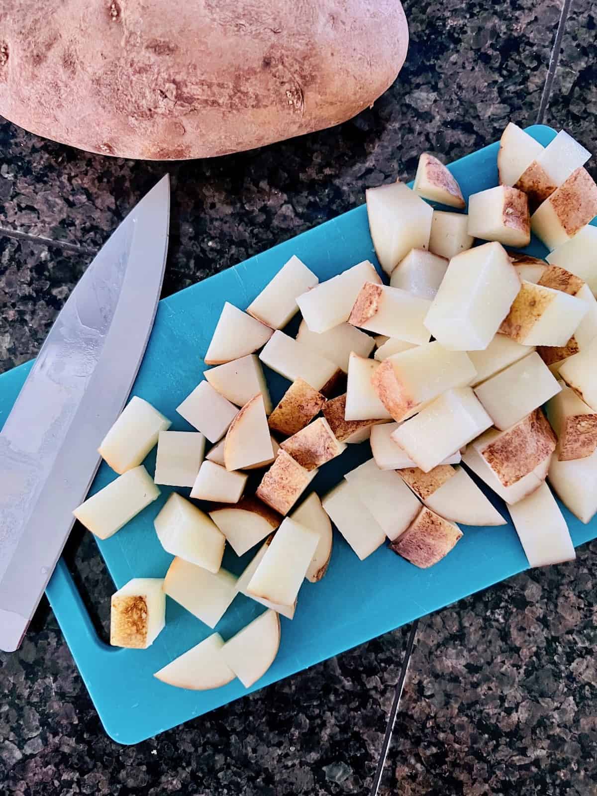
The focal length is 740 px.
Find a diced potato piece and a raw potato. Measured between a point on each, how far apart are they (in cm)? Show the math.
Diced potato piece: at (473, 298), depth ≈ 26.9 cm
Raw potato: at (397, 222), depth ≈ 29.4 cm
Gap in the image plane ≈ 4.2 cm
Depth gap = 29.4 - 26.9 = 2.5 cm
Straight-line distance = √(gap in the image plane² + depth gap²) = √(4.2² + 2.5²) = 4.9 cm
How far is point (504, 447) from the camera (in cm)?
28.2
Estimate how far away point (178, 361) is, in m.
0.319
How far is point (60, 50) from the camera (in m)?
0.269
